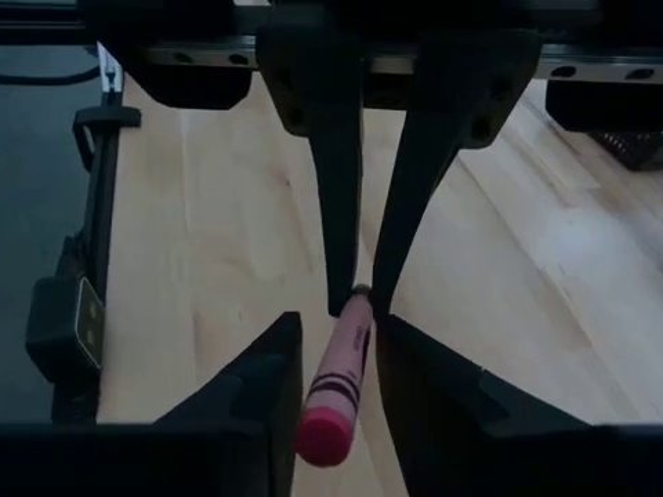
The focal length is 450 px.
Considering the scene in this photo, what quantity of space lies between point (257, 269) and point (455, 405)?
0.921 feet

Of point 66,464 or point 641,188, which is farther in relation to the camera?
point 641,188

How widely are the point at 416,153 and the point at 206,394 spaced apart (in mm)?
90

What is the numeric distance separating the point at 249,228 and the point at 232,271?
1.83 inches

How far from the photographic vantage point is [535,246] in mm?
402

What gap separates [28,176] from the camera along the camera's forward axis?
1.483 meters

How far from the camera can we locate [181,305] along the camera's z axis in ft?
0.999

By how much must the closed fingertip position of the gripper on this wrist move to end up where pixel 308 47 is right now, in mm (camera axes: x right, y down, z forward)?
(-9, -74, 14)

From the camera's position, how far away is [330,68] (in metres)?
0.126

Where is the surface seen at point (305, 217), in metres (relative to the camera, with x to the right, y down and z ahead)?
(-0.022, -0.026, 0.382)

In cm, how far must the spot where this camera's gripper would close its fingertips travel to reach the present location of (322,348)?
19.7

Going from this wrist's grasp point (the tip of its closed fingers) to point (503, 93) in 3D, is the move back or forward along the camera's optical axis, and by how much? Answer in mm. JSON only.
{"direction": "forward", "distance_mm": 22}

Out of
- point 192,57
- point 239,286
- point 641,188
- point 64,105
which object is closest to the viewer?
point 192,57

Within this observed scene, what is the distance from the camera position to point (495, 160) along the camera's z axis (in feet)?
1.578

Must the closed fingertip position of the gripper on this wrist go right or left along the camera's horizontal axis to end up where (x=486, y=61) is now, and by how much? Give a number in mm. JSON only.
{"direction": "right", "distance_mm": 37}

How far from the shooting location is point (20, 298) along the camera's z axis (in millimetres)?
1168

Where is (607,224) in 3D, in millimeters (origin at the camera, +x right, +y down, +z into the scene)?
(257, -22, 439)

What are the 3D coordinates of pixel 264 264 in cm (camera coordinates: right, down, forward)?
(-5.1, 1.2, 34.1)

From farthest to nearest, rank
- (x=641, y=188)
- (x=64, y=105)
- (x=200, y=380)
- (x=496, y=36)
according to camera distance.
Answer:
(x=64, y=105) > (x=641, y=188) > (x=200, y=380) > (x=496, y=36)

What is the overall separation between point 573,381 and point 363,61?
0.279 m

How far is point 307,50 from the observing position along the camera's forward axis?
124 millimetres

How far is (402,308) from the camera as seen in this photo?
0.333m

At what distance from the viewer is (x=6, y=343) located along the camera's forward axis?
3.542 ft

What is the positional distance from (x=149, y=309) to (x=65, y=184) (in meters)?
1.448

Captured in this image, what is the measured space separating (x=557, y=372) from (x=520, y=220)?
15.2cm

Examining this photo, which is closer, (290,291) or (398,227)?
(398,227)
